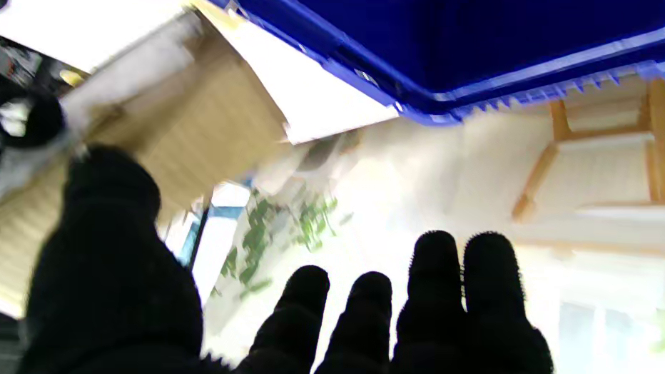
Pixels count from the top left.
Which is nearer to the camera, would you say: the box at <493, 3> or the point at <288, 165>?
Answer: the box at <493, 3>
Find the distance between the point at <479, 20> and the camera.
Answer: 29.9 cm
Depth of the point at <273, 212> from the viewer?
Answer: 94.2 cm
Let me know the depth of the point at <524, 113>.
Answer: 67.2 cm
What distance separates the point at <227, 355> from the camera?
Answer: 80.4 cm
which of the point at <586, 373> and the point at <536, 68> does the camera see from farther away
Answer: the point at <586, 373>
